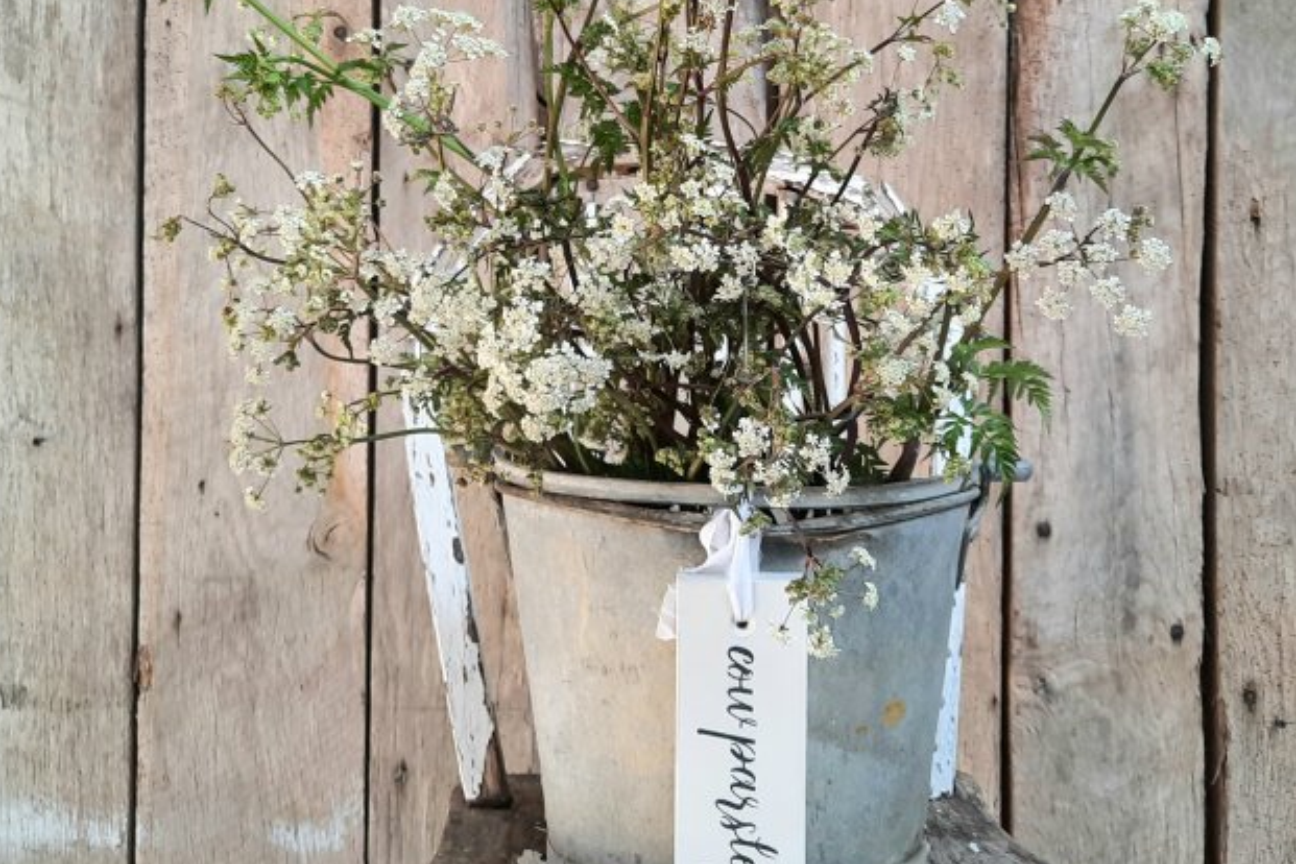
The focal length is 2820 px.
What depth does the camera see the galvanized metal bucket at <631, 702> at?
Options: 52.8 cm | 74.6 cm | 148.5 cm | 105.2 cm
148.5 cm
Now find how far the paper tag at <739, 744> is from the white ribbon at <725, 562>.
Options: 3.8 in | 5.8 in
3.8 in
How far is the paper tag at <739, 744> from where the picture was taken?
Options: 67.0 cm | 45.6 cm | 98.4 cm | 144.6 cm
144.6 cm
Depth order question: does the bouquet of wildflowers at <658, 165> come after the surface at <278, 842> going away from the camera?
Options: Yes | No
No
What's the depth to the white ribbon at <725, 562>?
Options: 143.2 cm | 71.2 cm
143.2 cm
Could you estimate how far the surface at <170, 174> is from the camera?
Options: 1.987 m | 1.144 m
1.987 m
